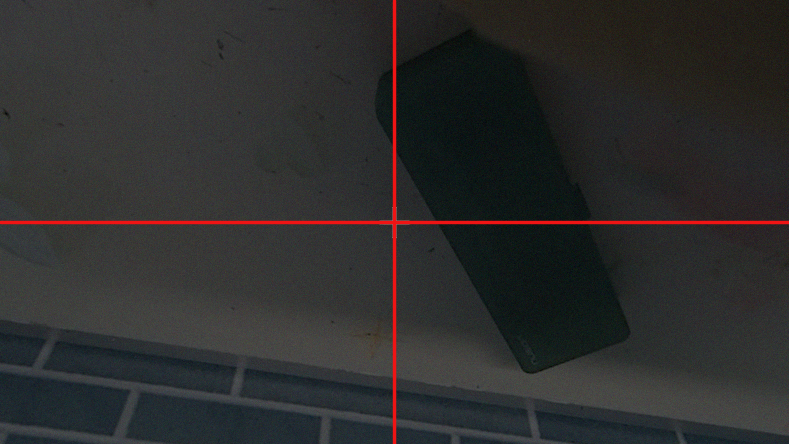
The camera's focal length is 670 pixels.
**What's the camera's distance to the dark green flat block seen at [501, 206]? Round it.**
34 cm

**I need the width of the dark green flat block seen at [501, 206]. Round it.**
7 cm

